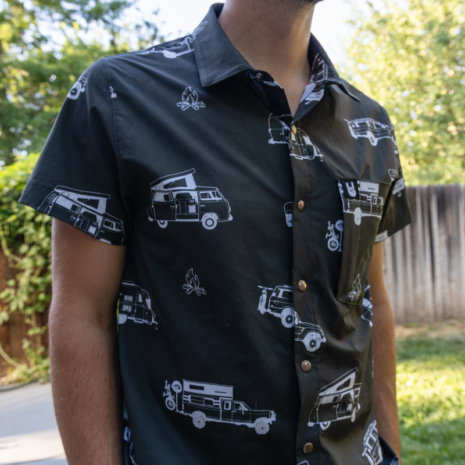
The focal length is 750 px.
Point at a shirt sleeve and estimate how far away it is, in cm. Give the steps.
Position in the image: (82, 163)
Edge pixels: (82, 229), (93, 64)
Apparent size = sqrt((93 - 82)**2 + (229 - 64)**2) = 165 px
Real size ~ 16.9 cm
Depth = focal length * real size / apparent size = 750 * 16.9 / 165 = 76.8 cm
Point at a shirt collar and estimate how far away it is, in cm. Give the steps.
Position in the image: (232, 60)
Edge pixels: (193, 45), (358, 100)
Apparent size = sqrt((358 - 193)**2 + (100 - 45)**2) = 174 px
Real size ~ 19.7 cm
Depth = focal length * real size / apparent size = 750 * 19.7 / 174 = 84.9 cm
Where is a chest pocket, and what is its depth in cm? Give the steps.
Position in the image: (359, 233)
Edge pixels: (350, 304), (366, 179)
Apparent size = sqrt((366 - 350)**2 + (304 - 179)**2) = 126 px
Real size ~ 14.5 cm
Depth = focal length * real size / apparent size = 750 * 14.5 / 126 = 86.3 cm
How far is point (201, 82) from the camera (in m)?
0.819
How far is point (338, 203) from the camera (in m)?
0.843
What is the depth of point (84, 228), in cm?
75.4
